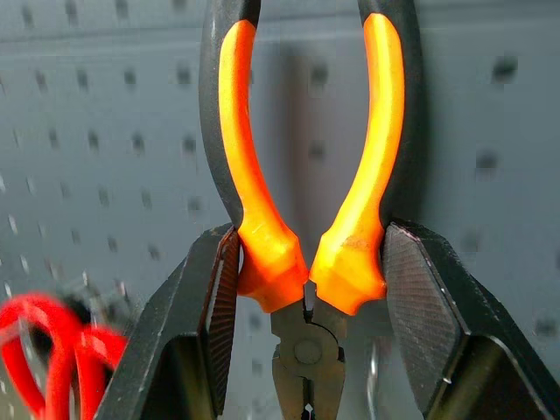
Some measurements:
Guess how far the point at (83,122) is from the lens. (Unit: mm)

153 mm

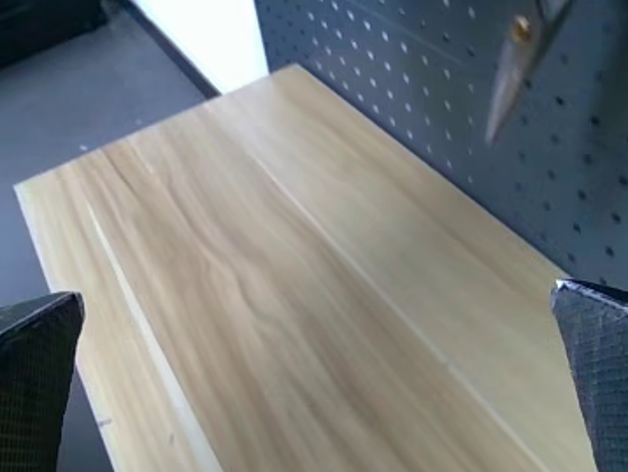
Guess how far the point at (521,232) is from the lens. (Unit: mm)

457 mm

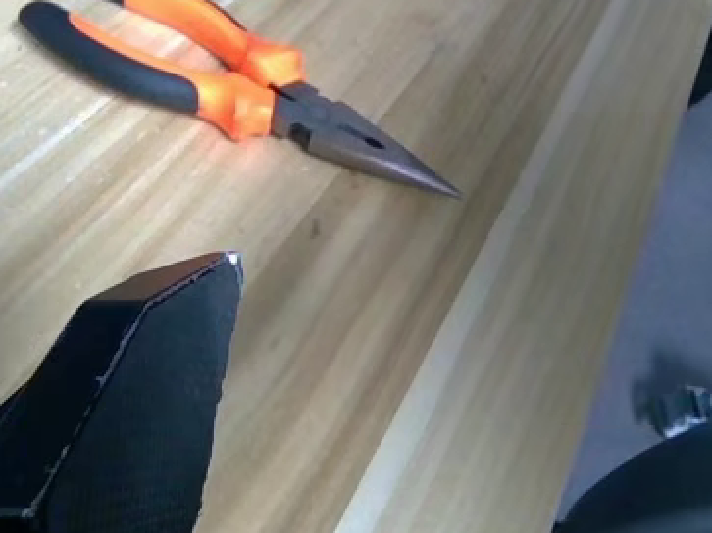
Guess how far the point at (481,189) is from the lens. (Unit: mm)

282 mm

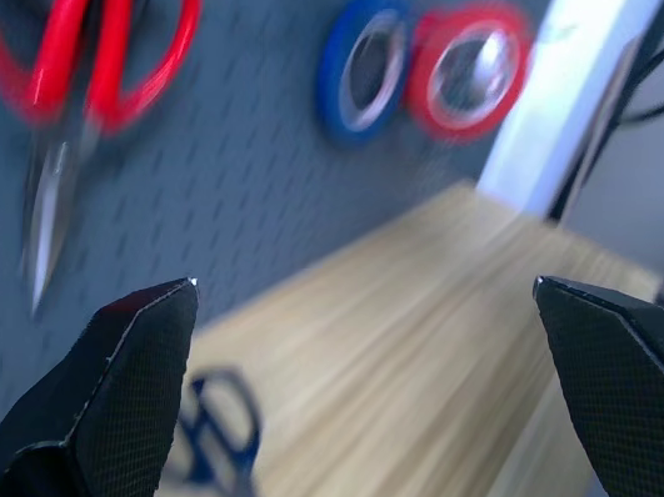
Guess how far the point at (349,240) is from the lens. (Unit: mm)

515 mm

